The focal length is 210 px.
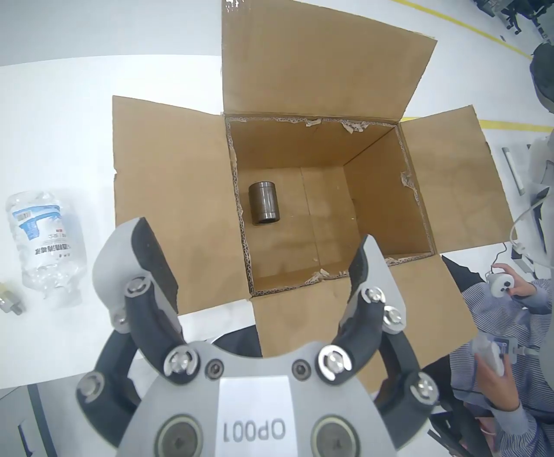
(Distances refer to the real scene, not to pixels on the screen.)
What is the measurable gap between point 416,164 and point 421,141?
1.61 inches

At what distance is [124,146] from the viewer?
0.20 metres

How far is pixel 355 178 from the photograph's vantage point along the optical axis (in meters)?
0.46

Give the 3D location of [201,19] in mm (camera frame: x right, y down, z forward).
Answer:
(-386, -1278, 1200)

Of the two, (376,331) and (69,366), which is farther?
(69,366)

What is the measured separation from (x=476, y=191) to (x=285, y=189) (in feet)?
1.05

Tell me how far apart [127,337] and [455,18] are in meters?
4.41

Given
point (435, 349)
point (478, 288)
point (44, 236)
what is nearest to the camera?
point (435, 349)

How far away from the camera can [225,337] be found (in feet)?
1.19

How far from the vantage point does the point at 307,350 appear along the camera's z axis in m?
0.07

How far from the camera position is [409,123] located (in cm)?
34.3

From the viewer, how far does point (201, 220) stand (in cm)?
22.0

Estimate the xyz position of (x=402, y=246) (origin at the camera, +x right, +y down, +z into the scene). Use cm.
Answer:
(25.0, 3.9, 36.4)

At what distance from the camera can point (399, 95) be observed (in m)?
0.31

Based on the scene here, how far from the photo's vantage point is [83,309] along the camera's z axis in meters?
0.31

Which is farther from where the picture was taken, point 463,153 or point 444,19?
point 444,19

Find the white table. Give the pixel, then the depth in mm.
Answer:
(65, 130), 356 mm

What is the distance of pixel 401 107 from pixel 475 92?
295.6 centimetres
